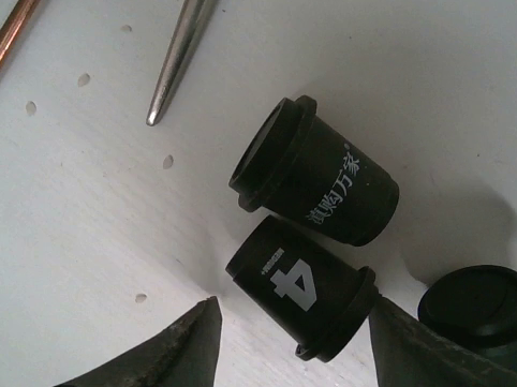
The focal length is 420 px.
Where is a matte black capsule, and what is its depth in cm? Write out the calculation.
Pixel: (300, 292)
Endpoints: (242, 244), (357, 330)
Apparent size = sqrt((357 - 242)^2 + (330 - 244)^2) = 144 px
Actual size ≈ 4.3 cm
Depth = focal length * actual size / apparent size = 420 * 4.3 / 144 = 12.5 cm
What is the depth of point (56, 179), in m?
0.150
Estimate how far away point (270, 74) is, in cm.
13.1
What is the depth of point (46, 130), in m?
0.144
